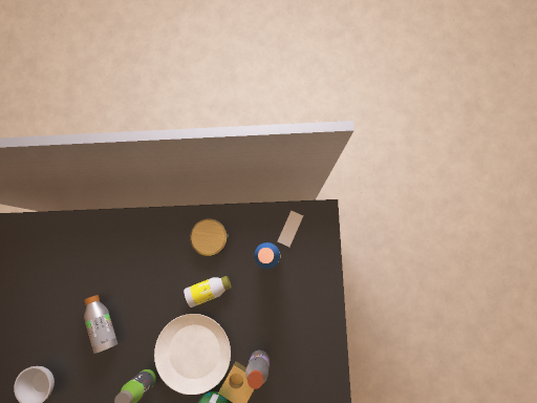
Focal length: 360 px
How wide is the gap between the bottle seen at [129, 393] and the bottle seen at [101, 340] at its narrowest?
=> approximately 8 cm
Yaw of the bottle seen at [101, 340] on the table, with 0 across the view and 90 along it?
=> approximately 69°
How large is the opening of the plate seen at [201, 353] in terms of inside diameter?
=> approximately 17 cm
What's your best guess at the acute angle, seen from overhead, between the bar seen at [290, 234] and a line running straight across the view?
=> approximately 66°
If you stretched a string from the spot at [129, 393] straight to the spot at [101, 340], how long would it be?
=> approximately 14 cm
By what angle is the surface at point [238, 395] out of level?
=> approximately 0°
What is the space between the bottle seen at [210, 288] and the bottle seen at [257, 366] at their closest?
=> approximately 15 cm
